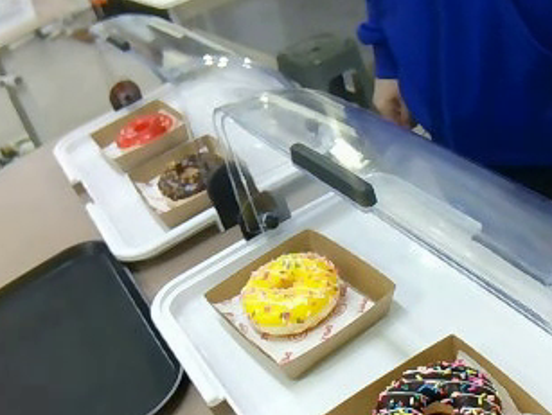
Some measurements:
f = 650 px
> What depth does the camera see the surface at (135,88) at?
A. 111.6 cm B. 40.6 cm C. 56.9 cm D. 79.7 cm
A
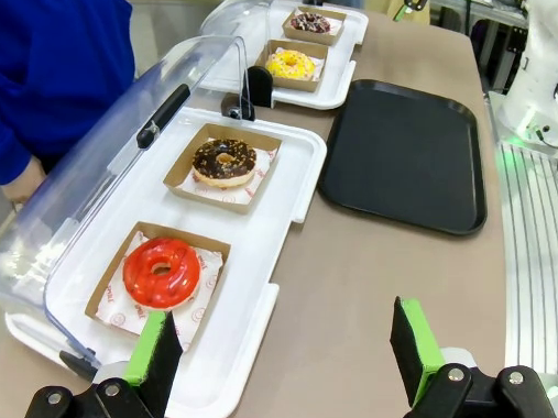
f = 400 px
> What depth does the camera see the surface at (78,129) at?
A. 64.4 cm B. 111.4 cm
A
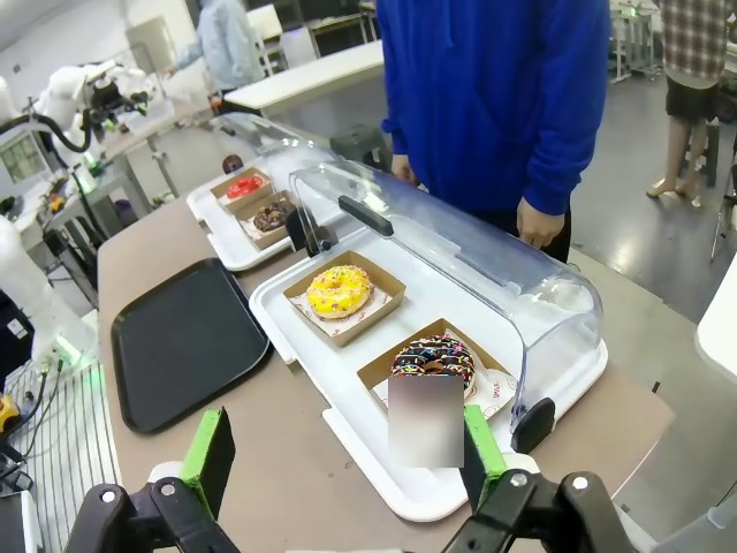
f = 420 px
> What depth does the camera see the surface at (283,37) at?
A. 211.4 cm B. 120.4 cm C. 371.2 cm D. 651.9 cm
C
